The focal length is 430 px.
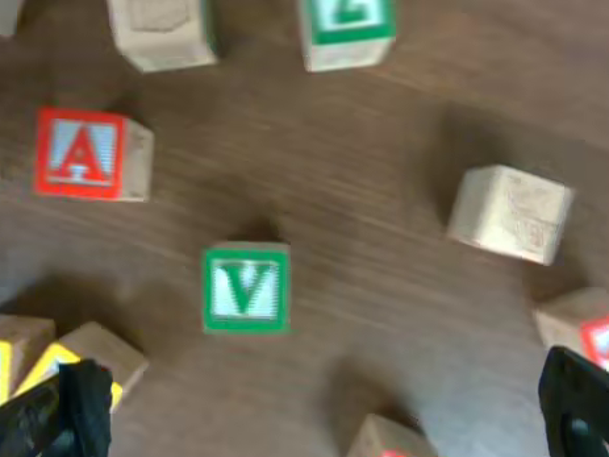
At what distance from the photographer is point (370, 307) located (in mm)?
190

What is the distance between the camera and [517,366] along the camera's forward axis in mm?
194

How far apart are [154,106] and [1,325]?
0.107m

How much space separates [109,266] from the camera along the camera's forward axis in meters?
0.185

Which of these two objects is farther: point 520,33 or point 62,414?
point 520,33

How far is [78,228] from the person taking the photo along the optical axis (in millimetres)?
184

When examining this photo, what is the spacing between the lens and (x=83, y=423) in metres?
0.086

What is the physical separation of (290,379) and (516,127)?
0.151m

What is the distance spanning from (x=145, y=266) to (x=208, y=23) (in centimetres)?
10.5

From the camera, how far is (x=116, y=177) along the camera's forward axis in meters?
0.154

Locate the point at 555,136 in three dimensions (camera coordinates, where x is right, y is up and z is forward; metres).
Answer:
(0.113, 0.041, 0.189)

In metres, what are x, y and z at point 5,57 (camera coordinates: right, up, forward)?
(-0.125, 0.072, 0.180)

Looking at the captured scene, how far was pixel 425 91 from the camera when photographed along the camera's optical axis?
0.186 m

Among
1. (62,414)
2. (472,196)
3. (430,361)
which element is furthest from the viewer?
(430,361)

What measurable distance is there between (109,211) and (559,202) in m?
0.182

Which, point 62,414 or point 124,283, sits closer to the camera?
point 62,414

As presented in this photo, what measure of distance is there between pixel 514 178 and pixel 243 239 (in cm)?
11.1

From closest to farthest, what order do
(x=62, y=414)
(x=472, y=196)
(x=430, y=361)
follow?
1. (x=62, y=414)
2. (x=472, y=196)
3. (x=430, y=361)

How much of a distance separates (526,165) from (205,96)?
145mm

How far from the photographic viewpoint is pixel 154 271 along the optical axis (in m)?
0.186

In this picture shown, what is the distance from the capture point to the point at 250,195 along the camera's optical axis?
0.186 m

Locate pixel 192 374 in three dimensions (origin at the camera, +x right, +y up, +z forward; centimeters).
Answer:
(-4.9, -6.4, 18.9)
